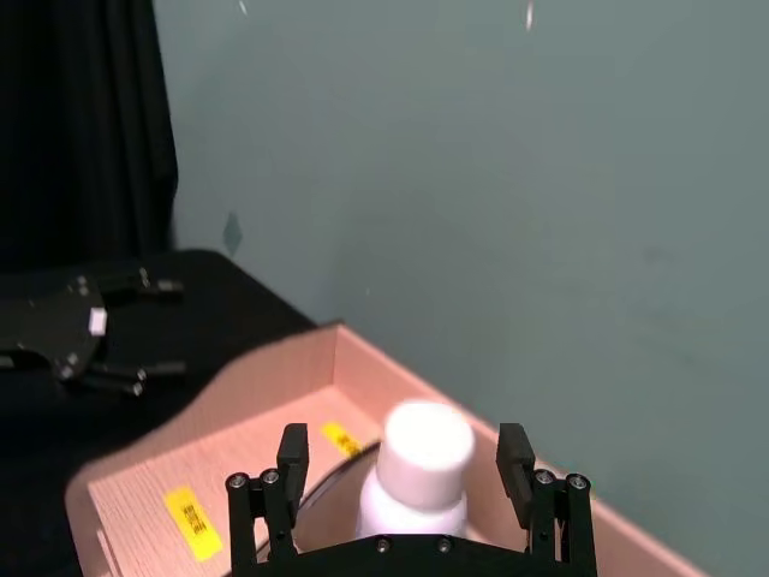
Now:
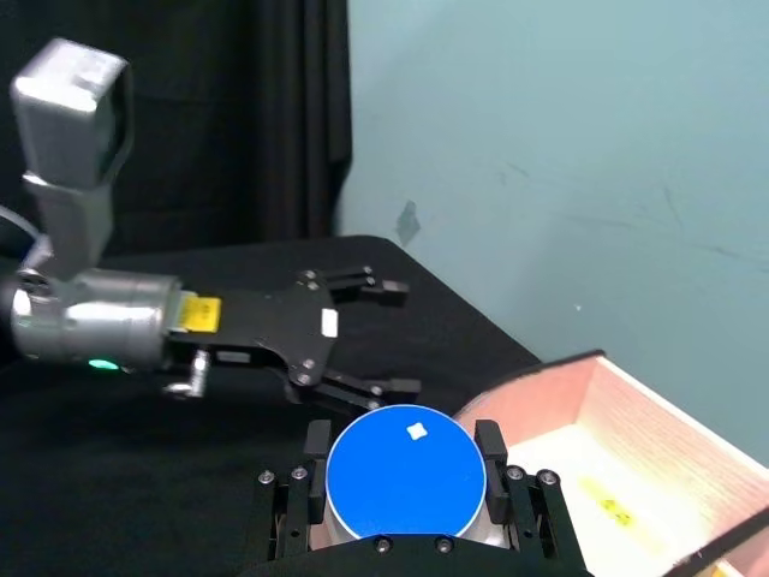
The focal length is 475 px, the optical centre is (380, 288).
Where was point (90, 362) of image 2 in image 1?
out of view
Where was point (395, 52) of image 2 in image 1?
[204, 73]
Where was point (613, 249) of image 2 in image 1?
[382, 242]
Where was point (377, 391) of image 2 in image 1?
[142, 376]
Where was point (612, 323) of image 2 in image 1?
[390, 305]
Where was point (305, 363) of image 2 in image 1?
[69, 359]
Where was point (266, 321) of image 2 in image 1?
[29, 326]
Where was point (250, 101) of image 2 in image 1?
[58, 119]
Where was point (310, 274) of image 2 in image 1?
[81, 280]
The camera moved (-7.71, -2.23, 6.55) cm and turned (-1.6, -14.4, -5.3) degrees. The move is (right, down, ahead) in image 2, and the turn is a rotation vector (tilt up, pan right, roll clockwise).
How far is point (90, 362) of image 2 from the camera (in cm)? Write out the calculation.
In image 1: out of view, so can't triangulate
Depth by eye ≈ 26.6 cm
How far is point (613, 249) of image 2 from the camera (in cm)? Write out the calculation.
In image 1: (382, 242)
Lens distortion: small
Corrected for the turn = (382, 242) rotated by (1.6, 14.4, 5.3) degrees = (509, 233)
Shift in x = 509 − 613 = -104 px
Pixels from centre = 509 − 380 = 129 px
Depth = (focal length × move right − pixels from centre × move ahead) / shift = (475 × (-7.71) − 129 × 6.55) / (-104) = (-3662.25 − 844.95) / (-104) = -4507.2 / (-104) = 43.3 cm
